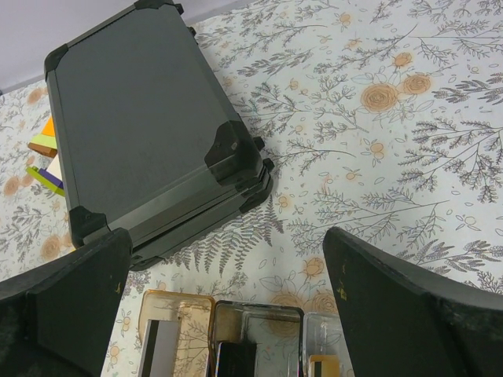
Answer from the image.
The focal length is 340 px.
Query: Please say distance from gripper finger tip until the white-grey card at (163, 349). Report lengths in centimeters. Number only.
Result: 26.2
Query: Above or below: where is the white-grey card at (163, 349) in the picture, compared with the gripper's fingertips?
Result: below
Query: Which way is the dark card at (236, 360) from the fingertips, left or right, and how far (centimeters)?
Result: right 0.7
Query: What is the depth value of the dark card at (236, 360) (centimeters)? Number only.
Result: 31.0
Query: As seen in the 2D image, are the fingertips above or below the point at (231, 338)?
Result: above
